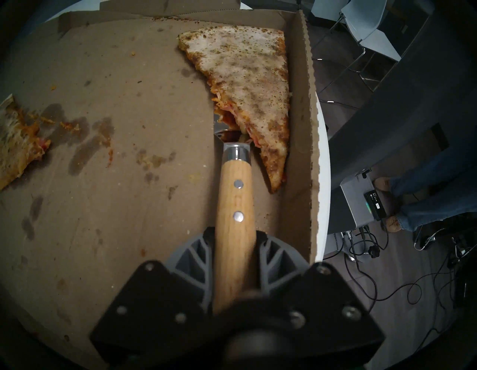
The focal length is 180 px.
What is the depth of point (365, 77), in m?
1.481
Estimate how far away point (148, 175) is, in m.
0.140
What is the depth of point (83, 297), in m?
0.103
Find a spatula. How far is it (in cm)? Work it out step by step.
Position in the image: (234, 196)
Edge pixels: (216, 214), (254, 214)
Size in pixels = 254 − 216 = 38 px
Physical size ≈ 2.4 cm
Distance = focal length × physical size ÷ size in pixels = 180 × 2.4 ÷ 38 = 11.4 cm
